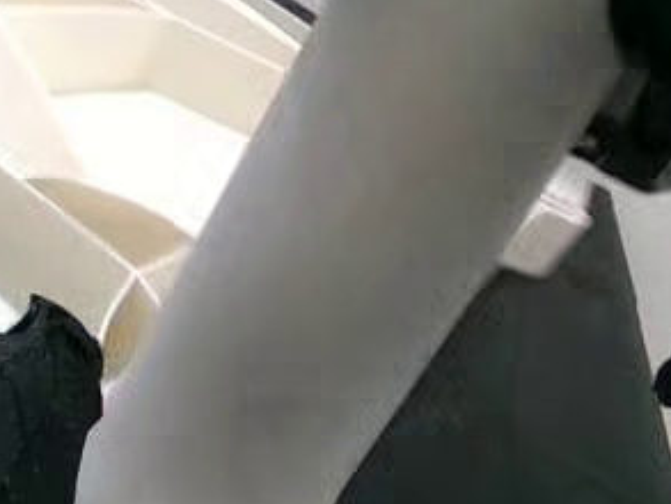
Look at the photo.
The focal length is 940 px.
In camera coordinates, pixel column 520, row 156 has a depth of 133 millimeters.
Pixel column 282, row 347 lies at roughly 144 millimeters from the camera.
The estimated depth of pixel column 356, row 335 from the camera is 143 millimeters.
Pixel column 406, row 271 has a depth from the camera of 139 millimeters.
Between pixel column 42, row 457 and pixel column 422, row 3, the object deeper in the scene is pixel column 422, row 3.
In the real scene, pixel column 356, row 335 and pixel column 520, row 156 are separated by 36 millimeters, point to point.
